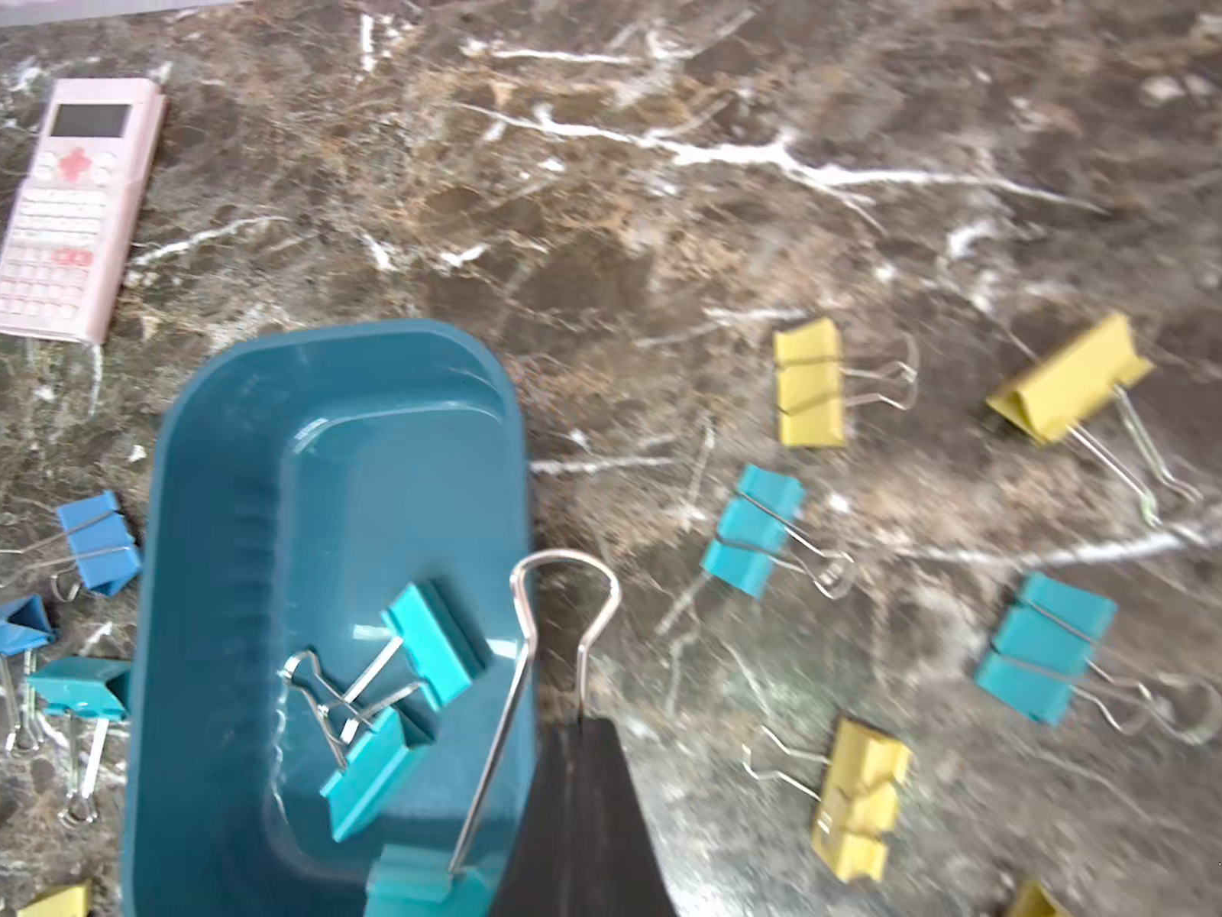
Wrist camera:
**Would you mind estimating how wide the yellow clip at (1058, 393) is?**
Approx. 0.03 metres.

